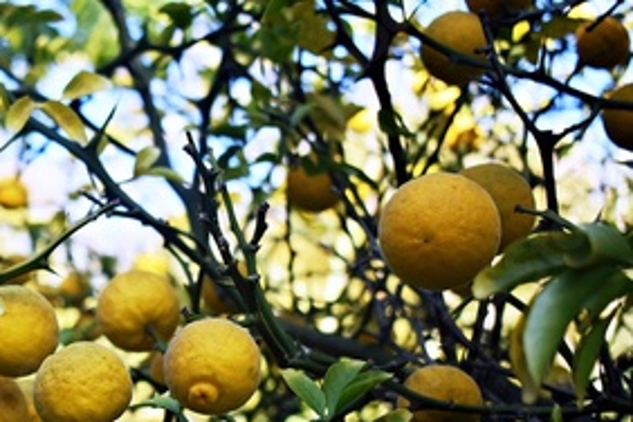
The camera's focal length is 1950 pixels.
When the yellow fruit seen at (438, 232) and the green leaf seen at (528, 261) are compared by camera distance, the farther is the yellow fruit.
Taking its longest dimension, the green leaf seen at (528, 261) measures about 1.5 inches.
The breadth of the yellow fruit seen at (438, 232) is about 1.7 inches.
